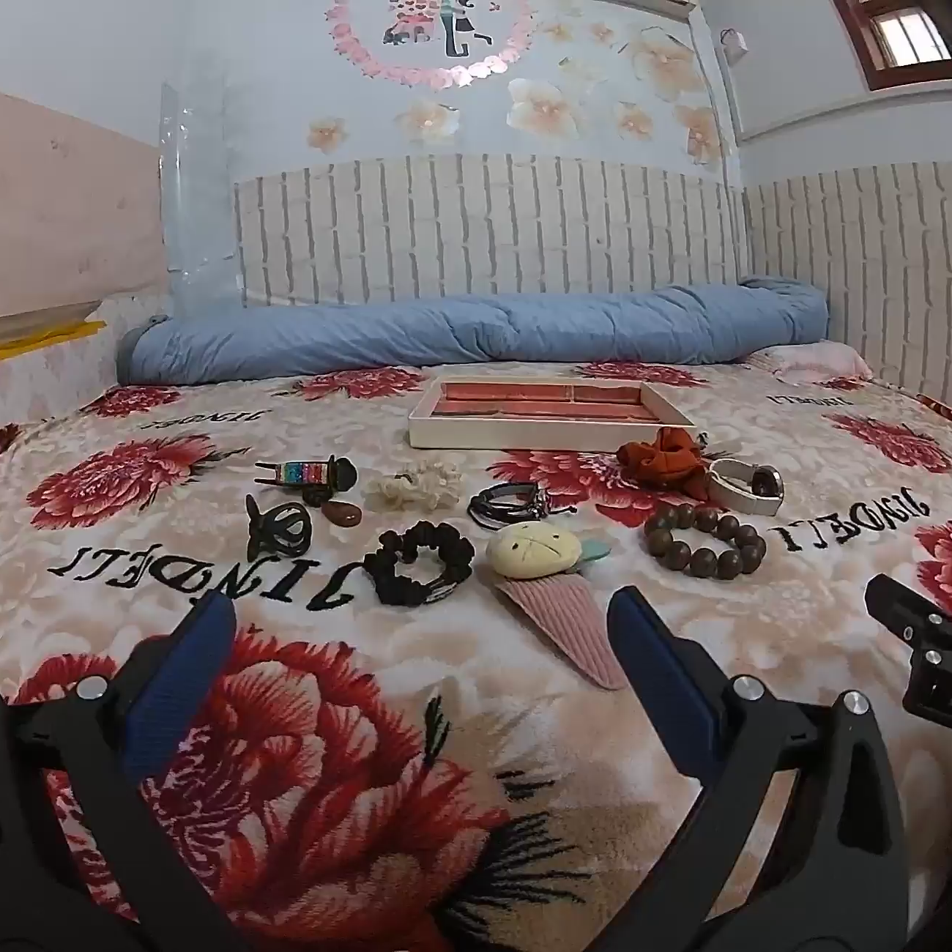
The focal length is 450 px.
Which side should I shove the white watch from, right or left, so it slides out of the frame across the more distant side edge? right
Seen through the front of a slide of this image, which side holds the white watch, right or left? right
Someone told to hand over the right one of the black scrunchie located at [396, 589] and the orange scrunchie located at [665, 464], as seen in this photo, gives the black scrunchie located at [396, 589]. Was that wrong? yes
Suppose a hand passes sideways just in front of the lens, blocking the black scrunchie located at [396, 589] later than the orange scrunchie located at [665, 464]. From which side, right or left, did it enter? right
